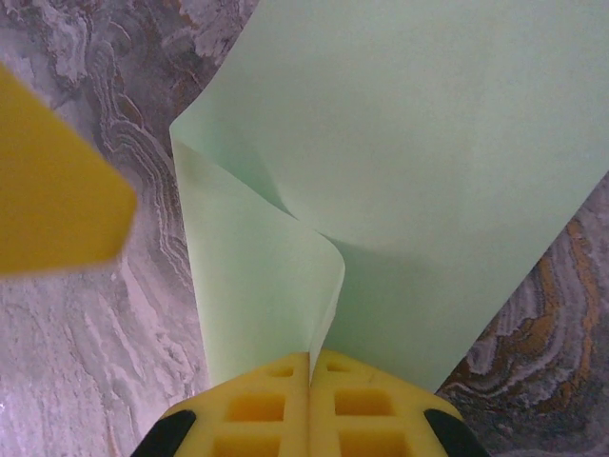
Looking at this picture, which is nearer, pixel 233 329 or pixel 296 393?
pixel 296 393

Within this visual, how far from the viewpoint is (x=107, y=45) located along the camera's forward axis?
13.4 cm

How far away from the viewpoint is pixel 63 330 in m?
0.135

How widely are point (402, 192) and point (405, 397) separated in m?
0.046

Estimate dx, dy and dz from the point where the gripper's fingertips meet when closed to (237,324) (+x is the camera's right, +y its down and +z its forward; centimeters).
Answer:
(-2.0, -0.8, 1.2)

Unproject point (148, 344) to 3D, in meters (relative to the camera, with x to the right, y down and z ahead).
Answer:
(-0.051, 0.037, 0.119)

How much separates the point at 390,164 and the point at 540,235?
0.037m

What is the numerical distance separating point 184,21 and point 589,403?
14.9 cm

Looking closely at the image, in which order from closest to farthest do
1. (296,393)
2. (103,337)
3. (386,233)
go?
1. (296,393)
2. (386,233)
3. (103,337)

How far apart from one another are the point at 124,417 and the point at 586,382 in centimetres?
13.0

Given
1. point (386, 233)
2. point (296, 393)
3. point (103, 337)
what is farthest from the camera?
point (103, 337)

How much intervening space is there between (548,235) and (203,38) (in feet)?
0.364

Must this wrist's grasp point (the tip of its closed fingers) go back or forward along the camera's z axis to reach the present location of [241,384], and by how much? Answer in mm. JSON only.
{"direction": "back", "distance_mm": 20}

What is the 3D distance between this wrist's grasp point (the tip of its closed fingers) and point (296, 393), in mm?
25

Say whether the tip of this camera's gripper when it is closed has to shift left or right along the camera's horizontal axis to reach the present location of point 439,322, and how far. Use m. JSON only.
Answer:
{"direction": "right", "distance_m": 0.030}

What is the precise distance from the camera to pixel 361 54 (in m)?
0.096

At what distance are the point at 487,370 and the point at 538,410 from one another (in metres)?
0.012

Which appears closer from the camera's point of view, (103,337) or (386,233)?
(386,233)

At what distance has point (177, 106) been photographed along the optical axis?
4.69 inches

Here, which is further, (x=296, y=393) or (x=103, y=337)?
(x=103, y=337)

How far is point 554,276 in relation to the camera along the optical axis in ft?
0.255

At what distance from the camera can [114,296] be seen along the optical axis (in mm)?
126

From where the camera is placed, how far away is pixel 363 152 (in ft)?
0.310

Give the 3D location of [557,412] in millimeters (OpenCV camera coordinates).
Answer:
(52, 38, 76)

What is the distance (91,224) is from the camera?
6.6cm

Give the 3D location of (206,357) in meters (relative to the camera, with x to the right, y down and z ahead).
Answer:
(-0.029, 0.038, 0.110)

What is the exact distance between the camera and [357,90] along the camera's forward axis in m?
0.096
